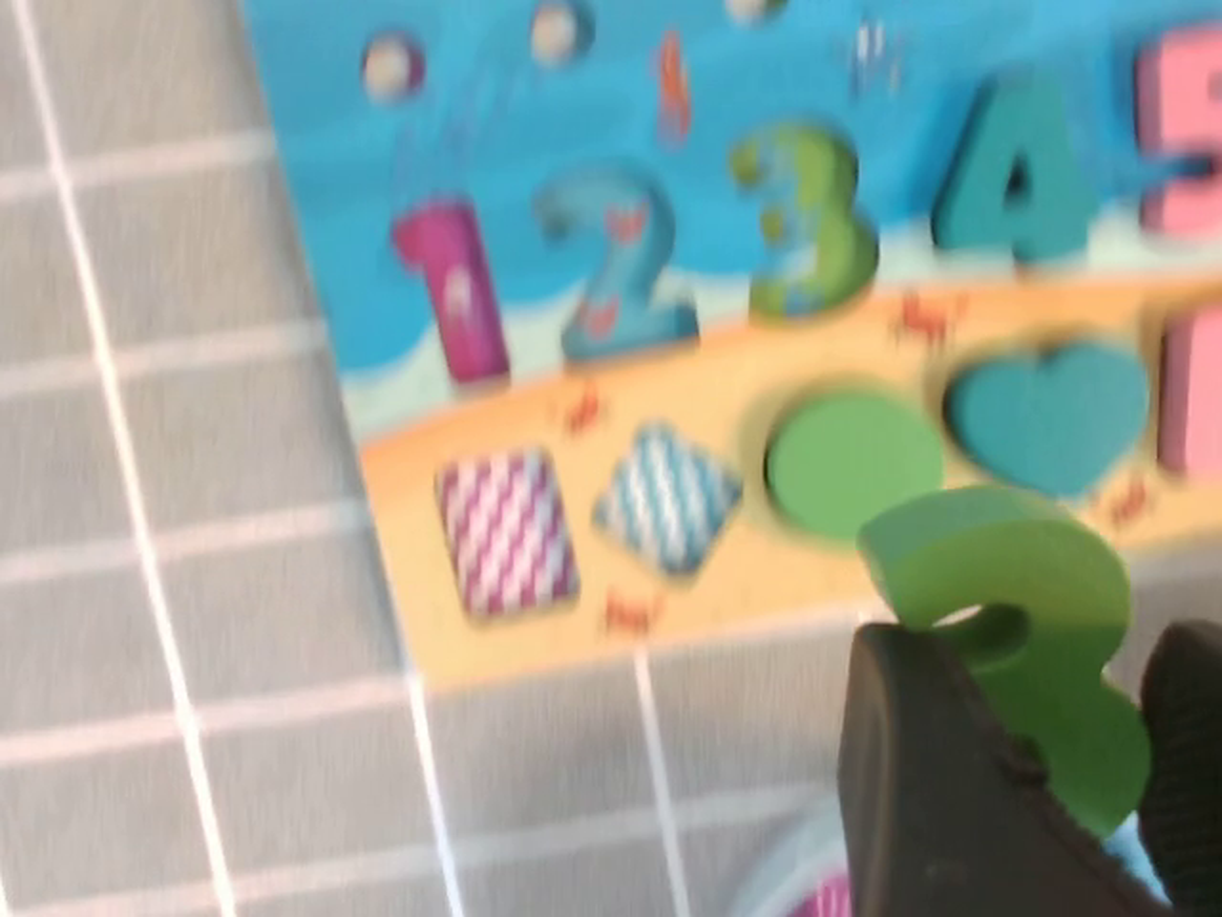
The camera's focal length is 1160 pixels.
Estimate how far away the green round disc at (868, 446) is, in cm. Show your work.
True size ≈ 3.3 cm
Opposite edges: (774, 504), (919, 415)
Size in the image = √((919 − 774)² + (504 − 415)²) = 170 px
Depth = focal length × true size / size in the image = 1160 × 3.3 / 170 = 22.5 cm
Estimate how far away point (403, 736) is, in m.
0.243
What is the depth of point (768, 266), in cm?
22.8
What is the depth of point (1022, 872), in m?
0.068
